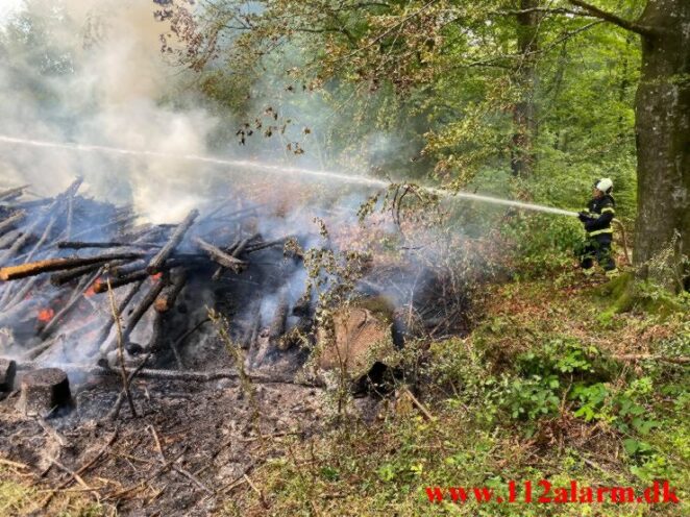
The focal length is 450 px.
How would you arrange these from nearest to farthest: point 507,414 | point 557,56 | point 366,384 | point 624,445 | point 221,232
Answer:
point 624,445, point 507,414, point 366,384, point 557,56, point 221,232

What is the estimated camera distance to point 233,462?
4695 millimetres

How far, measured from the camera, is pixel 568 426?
400 centimetres

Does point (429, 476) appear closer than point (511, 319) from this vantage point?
Yes

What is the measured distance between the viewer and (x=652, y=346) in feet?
13.9

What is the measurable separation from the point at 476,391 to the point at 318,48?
6.51m

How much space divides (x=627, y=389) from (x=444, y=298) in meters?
3.46

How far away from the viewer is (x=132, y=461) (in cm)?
486

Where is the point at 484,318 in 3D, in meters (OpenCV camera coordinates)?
(2.06, 0.89, 6.66)

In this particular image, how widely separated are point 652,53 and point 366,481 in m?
5.38

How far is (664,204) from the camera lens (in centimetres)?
516

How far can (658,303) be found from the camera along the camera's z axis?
510 cm

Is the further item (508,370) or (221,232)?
(221,232)

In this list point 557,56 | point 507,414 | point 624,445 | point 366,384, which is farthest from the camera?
point 557,56

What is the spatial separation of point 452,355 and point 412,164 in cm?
571

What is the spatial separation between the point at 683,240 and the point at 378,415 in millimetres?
3987

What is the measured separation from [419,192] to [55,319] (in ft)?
20.6

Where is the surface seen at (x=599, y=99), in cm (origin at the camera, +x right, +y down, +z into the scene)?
(572, -357, 1012)

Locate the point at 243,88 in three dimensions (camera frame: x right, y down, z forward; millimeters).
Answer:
(-2804, -4702, 12445)

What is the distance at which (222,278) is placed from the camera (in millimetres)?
8617

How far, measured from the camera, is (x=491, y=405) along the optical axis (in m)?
4.19

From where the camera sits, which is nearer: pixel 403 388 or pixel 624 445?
pixel 624 445

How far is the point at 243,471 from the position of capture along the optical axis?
450 centimetres
